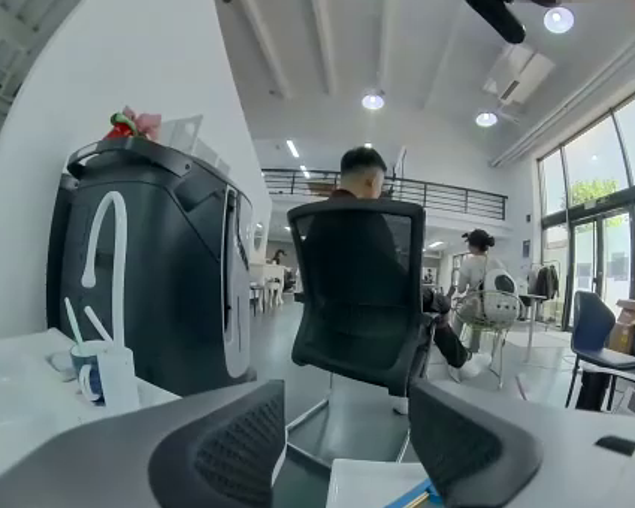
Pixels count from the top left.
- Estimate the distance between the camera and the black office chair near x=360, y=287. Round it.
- Depth: 0.7 meters.
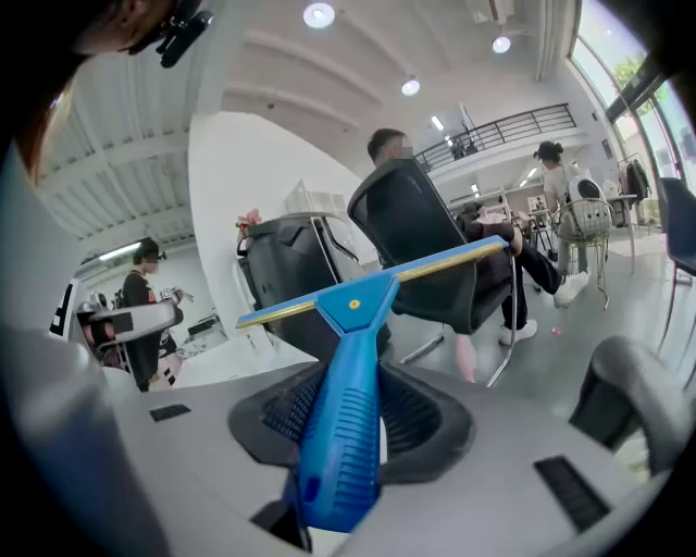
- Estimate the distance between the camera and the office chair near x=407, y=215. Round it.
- Depth: 0.5 meters.
